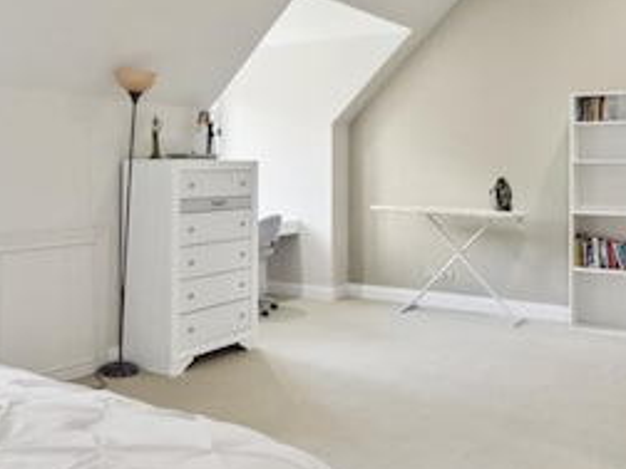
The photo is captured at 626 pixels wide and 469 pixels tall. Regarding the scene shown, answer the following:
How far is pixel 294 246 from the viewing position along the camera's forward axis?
635 centimetres

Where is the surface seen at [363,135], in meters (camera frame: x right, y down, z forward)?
(0.42, -0.87, 6.23)

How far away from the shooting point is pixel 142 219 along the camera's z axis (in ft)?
13.2

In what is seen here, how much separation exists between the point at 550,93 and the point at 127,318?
3.44 metres

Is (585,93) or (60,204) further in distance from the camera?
(585,93)

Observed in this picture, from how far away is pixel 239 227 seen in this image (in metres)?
4.39

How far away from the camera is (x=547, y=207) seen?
552 centimetres

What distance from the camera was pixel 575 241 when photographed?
5273mm

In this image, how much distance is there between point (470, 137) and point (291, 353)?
93.1 inches

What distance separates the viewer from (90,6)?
11.1 ft

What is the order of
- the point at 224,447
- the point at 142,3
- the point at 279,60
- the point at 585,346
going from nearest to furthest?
the point at 224,447 → the point at 142,3 → the point at 585,346 → the point at 279,60

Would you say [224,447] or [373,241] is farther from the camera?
[373,241]

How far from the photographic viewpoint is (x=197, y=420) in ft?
4.97

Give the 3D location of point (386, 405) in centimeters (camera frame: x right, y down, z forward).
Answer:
(33, 80, 360)

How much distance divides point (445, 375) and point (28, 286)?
88.7 inches

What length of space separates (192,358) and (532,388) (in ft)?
5.95

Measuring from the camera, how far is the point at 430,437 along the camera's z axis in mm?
3205

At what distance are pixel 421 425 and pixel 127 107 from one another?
234 cm

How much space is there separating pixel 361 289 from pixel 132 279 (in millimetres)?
2641

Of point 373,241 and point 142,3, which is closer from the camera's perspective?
point 142,3

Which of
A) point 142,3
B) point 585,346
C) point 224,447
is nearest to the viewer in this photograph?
point 224,447

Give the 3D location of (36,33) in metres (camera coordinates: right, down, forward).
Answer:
(-1.33, -0.96, 3.29)

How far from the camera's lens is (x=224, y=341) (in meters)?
4.34
